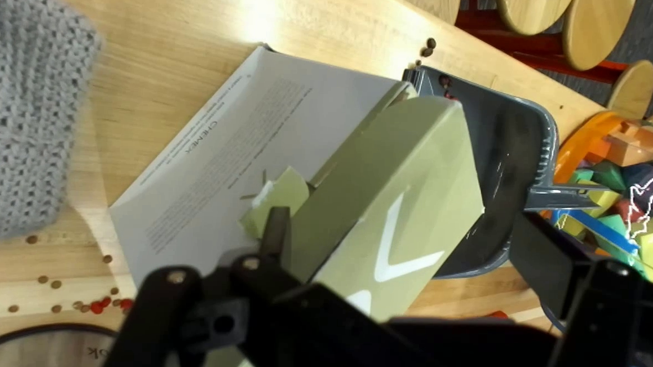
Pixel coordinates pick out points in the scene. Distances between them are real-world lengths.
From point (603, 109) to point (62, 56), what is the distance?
2.477 feet

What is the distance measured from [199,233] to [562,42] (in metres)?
1.256

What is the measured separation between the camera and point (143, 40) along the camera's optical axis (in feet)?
0.829

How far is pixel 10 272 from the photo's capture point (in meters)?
0.261

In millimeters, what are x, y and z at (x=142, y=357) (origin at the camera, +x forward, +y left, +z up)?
(80, 36, -34)

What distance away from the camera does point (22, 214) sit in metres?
0.224

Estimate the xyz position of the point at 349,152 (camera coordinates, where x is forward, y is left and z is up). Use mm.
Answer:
(173, -10, 13)

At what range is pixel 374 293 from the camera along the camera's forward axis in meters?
0.194

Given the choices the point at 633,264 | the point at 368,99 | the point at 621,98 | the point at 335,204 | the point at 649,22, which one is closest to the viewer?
the point at 335,204

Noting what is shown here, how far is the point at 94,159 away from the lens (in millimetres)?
263

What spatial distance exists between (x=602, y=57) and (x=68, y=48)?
1488 millimetres

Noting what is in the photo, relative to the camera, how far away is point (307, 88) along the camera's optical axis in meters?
0.223

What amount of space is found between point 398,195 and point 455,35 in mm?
304

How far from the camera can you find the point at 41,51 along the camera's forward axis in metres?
0.195

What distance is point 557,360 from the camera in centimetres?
7.4

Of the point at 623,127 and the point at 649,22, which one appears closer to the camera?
the point at 623,127

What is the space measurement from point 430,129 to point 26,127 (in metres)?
0.200

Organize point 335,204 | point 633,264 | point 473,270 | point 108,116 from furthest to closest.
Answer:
point 633,264 > point 473,270 > point 108,116 > point 335,204

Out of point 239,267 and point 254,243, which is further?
point 254,243

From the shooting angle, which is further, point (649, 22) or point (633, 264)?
point (649, 22)

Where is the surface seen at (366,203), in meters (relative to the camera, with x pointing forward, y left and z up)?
(0.154, -0.015, -0.007)

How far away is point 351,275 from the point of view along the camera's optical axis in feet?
0.555

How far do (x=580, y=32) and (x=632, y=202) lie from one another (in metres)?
0.780
